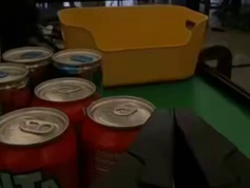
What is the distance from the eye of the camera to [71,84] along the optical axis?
1.023ft

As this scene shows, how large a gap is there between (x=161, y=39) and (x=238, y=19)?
14.505ft

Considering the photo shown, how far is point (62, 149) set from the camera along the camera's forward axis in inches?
9.42

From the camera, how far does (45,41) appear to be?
748mm

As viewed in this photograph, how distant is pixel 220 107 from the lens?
54.2cm

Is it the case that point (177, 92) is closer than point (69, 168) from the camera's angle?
No

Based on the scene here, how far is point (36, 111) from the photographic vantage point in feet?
0.840

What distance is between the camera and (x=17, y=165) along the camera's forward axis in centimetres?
22.8

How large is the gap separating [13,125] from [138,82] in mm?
363

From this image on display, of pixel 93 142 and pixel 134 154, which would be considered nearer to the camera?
pixel 134 154

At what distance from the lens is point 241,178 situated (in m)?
0.063

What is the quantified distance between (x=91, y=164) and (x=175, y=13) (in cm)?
52.0

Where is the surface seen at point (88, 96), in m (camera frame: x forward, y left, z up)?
(0.295, 0.031, -0.002)

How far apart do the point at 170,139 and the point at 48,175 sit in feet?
0.557

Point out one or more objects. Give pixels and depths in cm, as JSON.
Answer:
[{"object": "red can", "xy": [32, 164], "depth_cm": 22.9}]

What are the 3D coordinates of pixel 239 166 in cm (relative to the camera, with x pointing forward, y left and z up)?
(6.9, -2.3, -1.4)

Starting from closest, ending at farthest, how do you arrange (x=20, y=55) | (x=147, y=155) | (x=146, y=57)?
(x=147, y=155) → (x=20, y=55) → (x=146, y=57)

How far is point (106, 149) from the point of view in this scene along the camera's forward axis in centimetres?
24.9
